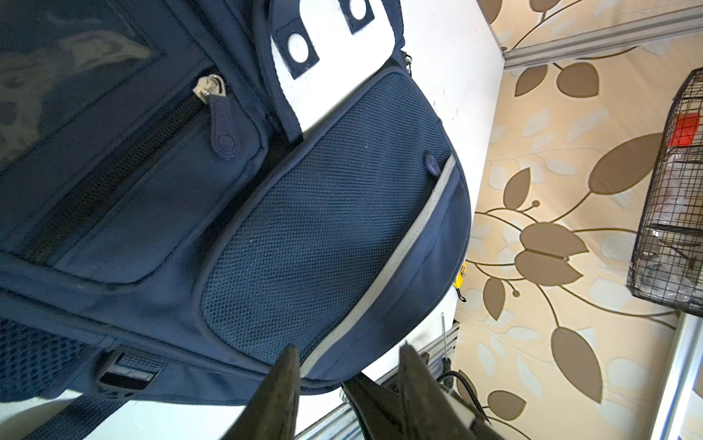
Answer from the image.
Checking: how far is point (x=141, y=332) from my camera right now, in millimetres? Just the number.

120

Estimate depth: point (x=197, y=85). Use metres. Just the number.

0.12

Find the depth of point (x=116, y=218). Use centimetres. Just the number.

10

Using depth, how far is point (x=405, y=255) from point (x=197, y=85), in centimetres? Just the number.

18

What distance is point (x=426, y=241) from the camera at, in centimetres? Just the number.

22

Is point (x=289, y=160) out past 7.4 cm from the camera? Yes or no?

yes

